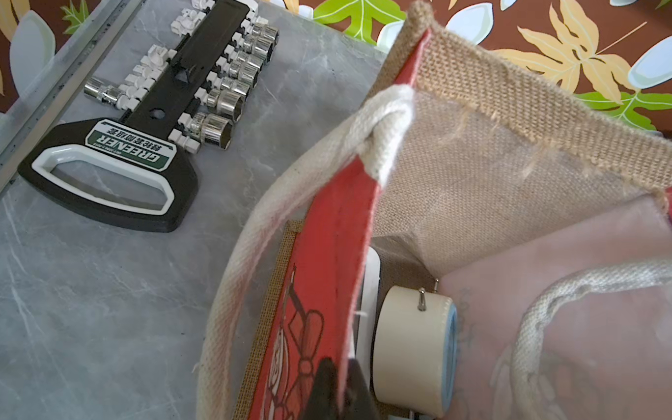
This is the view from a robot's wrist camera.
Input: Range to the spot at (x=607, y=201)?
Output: 19.6 cm
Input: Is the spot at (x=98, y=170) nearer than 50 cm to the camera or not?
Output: yes
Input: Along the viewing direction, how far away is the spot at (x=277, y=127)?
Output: 37.8 cm
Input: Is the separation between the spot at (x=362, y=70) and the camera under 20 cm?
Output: no
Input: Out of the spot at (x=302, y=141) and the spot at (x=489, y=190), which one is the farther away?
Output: the spot at (x=302, y=141)
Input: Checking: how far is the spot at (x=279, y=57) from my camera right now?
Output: 42.5 cm
